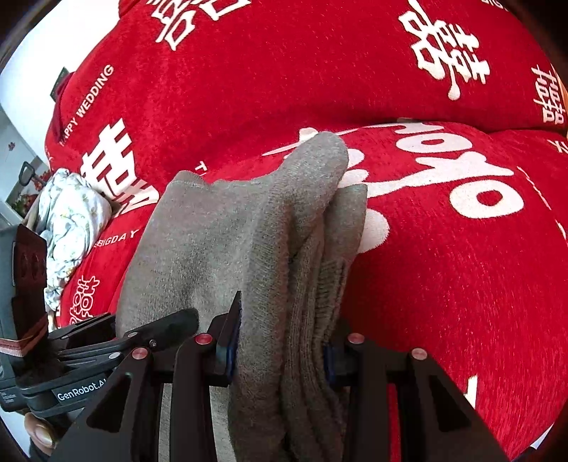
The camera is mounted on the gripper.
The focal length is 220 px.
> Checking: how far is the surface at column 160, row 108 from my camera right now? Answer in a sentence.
The surface at column 160, row 108 lies at roughly 35.5 cm from the camera.
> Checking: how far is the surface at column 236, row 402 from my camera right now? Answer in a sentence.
The surface at column 236, row 402 lies at roughly 7.1 cm from the camera.
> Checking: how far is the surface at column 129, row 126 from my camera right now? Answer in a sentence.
The surface at column 129, row 126 lies at roughly 41.2 cm from the camera.
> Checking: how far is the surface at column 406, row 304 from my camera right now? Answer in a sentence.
The surface at column 406, row 304 lies at roughly 14.0 cm from the camera.
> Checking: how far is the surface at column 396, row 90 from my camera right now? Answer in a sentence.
The surface at column 396, row 90 lies at roughly 24.8 cm from the camera.
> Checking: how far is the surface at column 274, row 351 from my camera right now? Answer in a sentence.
The surface at column 274, row 351 lies at roughly 7.8 cm from the camera.
